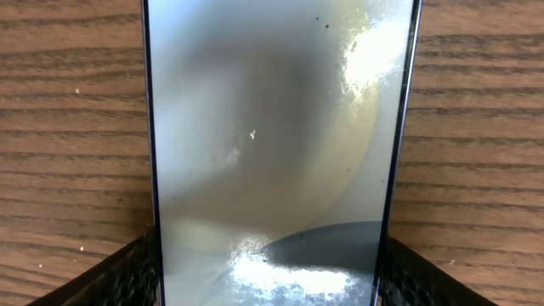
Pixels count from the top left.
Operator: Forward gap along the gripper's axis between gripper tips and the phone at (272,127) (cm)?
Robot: The phone at (272,127): 1.0cm.
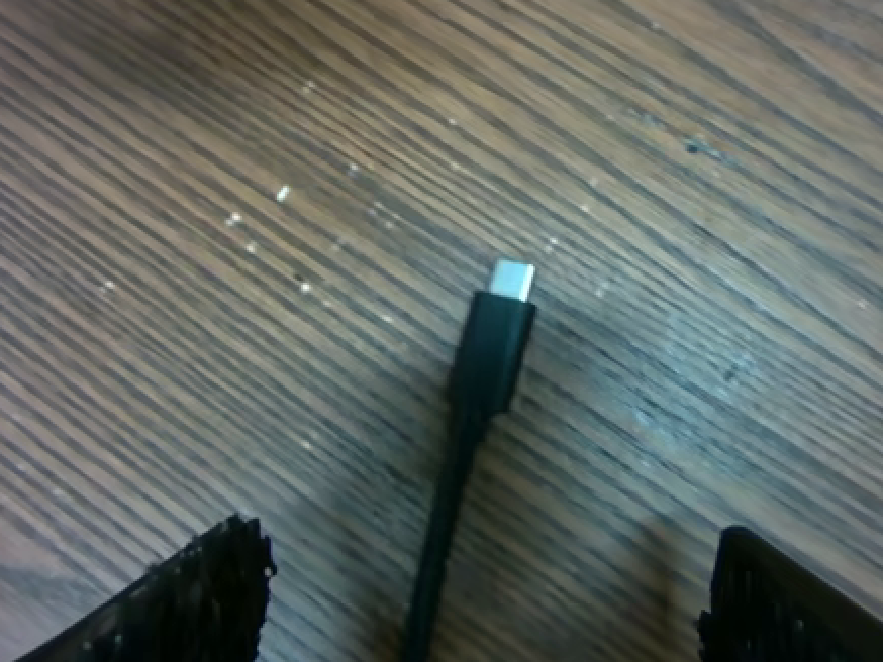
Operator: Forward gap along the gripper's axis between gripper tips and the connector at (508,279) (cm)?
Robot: The connector at (508,279): 4.1cm.
